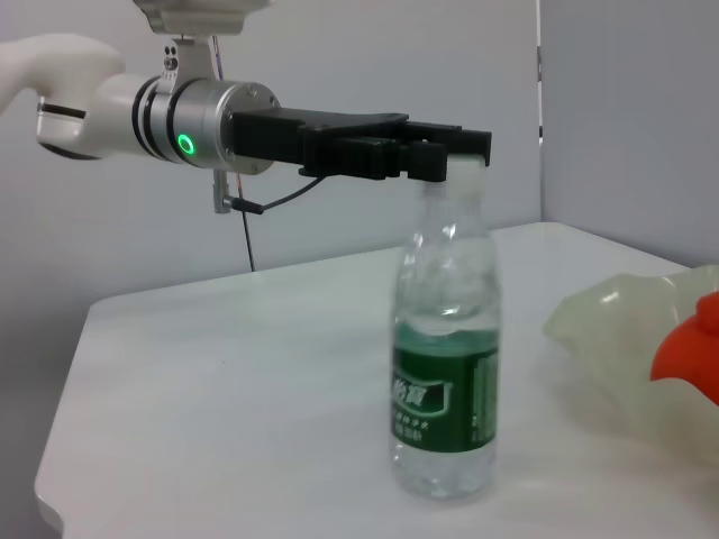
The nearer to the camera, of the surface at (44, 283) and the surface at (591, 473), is the surface at (591, 473).
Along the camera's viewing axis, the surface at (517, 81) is 89.4 centimeters out.
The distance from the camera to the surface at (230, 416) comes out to 48.9 centimeters.
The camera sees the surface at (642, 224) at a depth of 76.8 centimeters.
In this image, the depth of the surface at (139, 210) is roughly 79.6 centimeters.
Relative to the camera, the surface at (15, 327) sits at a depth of 78.9 centimeters.
